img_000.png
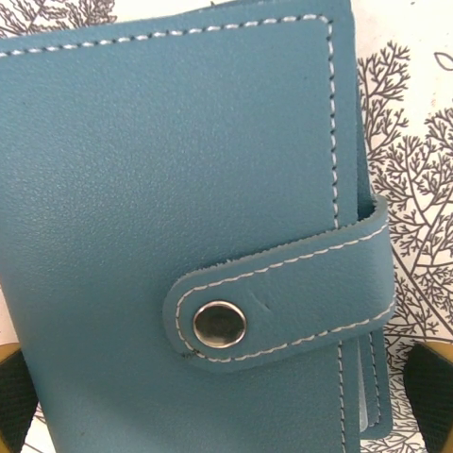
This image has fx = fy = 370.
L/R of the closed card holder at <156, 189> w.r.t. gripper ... Left
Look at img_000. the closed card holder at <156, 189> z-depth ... 0.07 meters
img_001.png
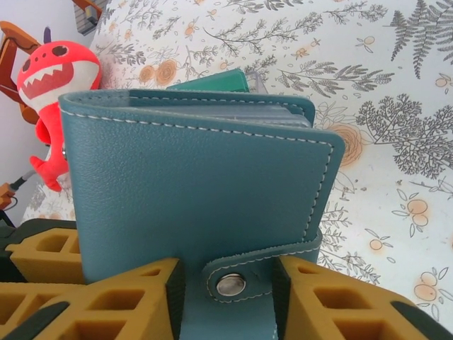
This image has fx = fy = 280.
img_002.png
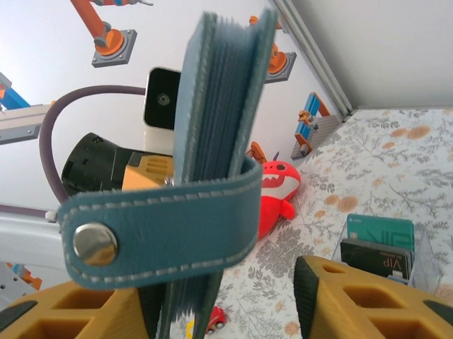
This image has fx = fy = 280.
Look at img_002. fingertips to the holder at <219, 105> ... 0.05 meters
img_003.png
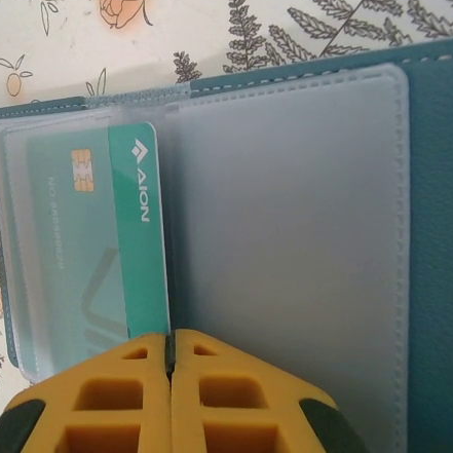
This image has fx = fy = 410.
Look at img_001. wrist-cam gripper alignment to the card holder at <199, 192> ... 0.01 meters to the left, 0.03 meters up
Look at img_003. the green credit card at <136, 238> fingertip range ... 0.03 meters
